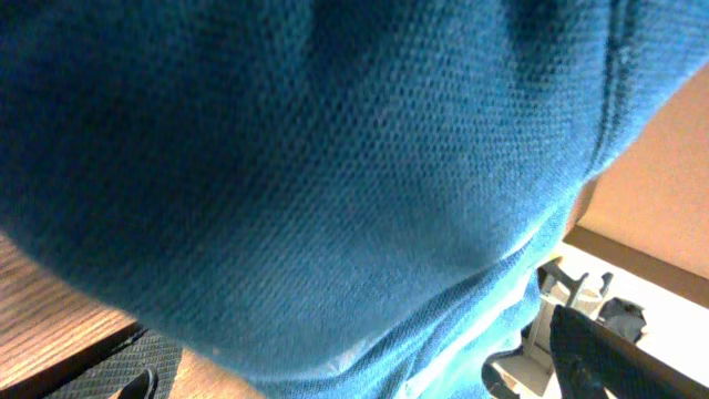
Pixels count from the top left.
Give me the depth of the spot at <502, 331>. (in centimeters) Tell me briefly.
The spot at <502, 331> is at a depth of 15.1 cm.
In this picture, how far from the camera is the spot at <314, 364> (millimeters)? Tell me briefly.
The spot at <314, 364> is at a depth of 71 mm.
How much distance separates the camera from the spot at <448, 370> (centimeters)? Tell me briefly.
In this image, the depth of the spot at <448, 370> is roughly 13.9 cm.
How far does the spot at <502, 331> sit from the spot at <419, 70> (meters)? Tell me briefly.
The estimated distance from the spot at <502, 331> to the spot at <419, 70> is 0.142 m.
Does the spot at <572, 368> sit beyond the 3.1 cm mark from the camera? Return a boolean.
true
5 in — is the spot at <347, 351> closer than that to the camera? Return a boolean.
true
